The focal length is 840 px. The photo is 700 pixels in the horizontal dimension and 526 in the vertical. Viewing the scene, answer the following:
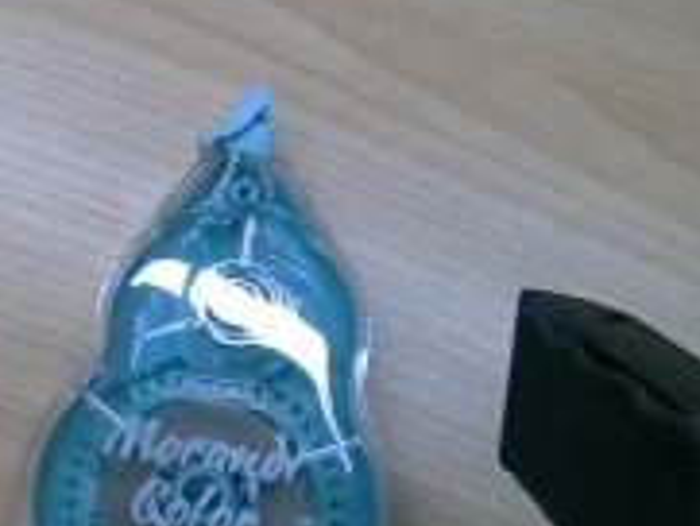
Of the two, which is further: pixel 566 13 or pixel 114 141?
pixel 566 13

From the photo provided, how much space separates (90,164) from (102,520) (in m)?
0.065

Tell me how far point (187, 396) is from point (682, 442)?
2.48 inches

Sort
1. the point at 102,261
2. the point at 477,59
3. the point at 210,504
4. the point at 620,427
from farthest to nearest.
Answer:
the point at 477,59 > the point at 102,261 > the point at 210,504 > the point at 620,427

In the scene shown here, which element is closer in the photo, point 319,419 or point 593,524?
point 593,524

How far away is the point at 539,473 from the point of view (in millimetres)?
96

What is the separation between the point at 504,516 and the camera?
0.433ft

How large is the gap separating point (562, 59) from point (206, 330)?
0.088 metres

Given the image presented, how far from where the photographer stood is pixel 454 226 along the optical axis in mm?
150

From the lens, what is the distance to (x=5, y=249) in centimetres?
13.6

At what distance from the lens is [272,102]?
15.5 centimetres

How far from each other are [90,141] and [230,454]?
0.066 meters

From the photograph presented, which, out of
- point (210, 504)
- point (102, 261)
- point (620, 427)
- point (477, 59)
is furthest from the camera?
point (477, 59)

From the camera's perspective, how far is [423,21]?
16.7 cm

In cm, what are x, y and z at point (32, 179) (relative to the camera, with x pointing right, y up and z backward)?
(-5.6, 1.5, -14.2)

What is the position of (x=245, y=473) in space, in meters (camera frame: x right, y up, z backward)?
(-0.014, -0.028, -0.112)

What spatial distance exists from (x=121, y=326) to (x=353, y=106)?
6.2 cm

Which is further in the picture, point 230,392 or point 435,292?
point 435,292

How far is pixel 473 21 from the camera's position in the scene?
0.552ft

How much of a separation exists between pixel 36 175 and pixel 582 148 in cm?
9.6

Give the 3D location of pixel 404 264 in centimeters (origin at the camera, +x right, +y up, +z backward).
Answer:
(0.8, 0.0, -14.6)

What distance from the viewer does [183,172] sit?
0.147 meters

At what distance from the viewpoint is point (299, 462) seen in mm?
114
